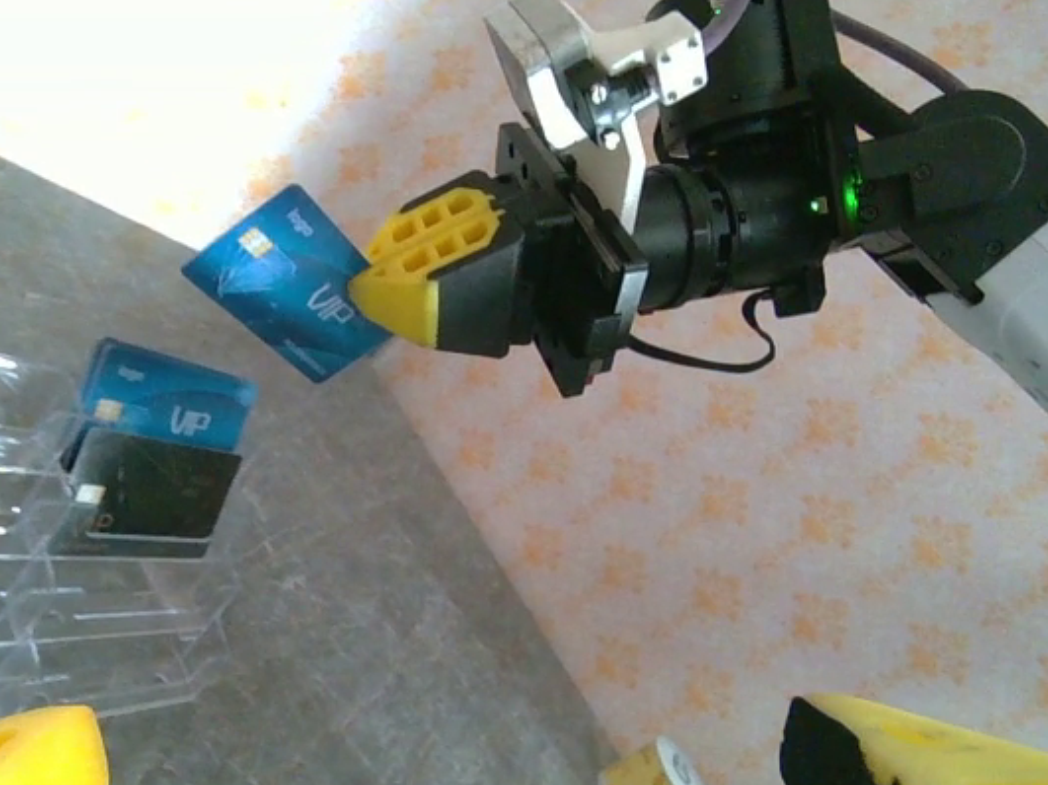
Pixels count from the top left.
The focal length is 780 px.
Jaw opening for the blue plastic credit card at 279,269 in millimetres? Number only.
50
